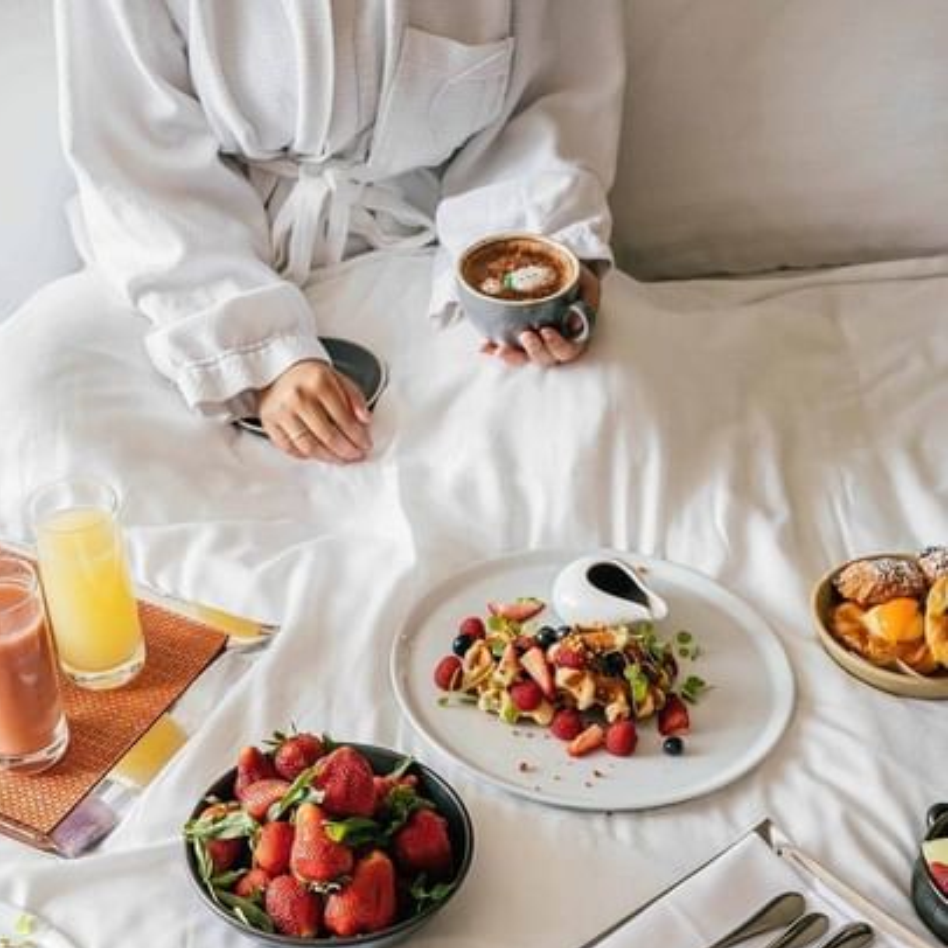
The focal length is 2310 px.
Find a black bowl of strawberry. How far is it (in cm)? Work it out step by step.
Position in the image: (328, 846)
Endpoints: (185, 844), (472, 848)
Size in pixels = √((472 − 185)² + (848 − 844)²) = 287 px
True size ≈ 17.8 cm
Depth = focal length × true size ÷ size in pixels = 2310 × 17.8 ÷ 287 = 143.3 cm
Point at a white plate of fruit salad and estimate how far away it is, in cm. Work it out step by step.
Position in the image: (591, 687)
Endpoints: (391, 664), (788, 711)
Size in pixels = √((788 − 391)² + (711 − 664)²) = 400 px
True size ≈ 27.7 cm
Depth = focal length × true size ÷ size in pixels = 2310 × 27.7 ÷ 400 = 160.0 cm
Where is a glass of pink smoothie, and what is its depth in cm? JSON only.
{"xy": [8, 664], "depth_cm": 153.9}
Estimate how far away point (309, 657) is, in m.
1.666
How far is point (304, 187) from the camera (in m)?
2.018
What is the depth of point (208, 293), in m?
1.945
